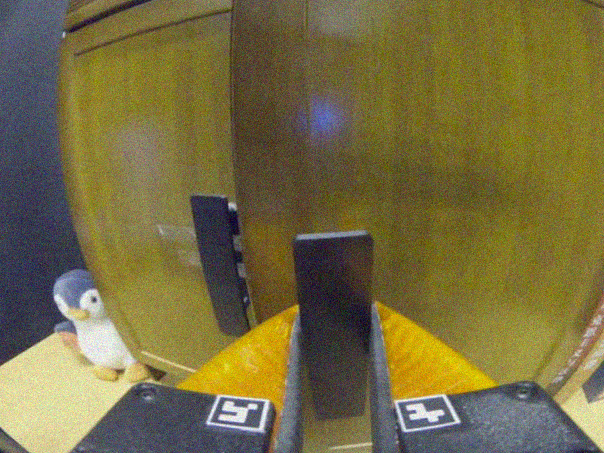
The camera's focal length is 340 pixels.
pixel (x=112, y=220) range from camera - 0.318 m
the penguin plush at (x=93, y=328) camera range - 0.452 m
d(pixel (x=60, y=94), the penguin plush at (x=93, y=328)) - 0.407 m
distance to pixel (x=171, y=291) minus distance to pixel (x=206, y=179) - 0.075 m
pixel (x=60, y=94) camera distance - 0.272 m
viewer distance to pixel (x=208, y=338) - 0.357 m
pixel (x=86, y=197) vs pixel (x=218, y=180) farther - Pixel (x=86, y=197)
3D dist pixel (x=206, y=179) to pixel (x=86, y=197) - 0.173 m
